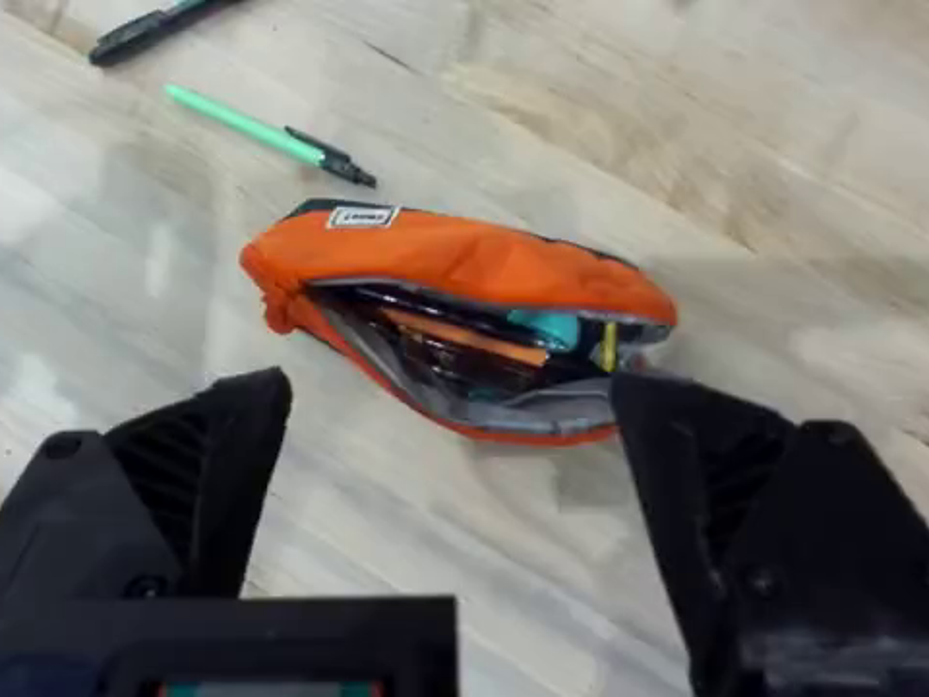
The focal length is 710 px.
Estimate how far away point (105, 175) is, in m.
0.460
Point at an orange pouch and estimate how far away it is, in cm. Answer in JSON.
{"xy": [479, 264], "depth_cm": 32.5}
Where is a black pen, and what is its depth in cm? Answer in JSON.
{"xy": [151, 28], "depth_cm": 43.8}
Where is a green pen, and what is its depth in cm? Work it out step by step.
Position in the image: (285, 138)
Opposite edges: (166, 85), (374, 180)
Span in pixels = √((374 − 166)² + (180 − 85)²) = 229 px
True span ≈ 14.8 cm
Depth = focal length × true span ÷ span in pixels = 710 × 14.8 ÷ 229 = 45.9 cm
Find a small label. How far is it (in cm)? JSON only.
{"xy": [349, 215], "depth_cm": 38.4}
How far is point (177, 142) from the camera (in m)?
0.448
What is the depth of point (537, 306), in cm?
31.1
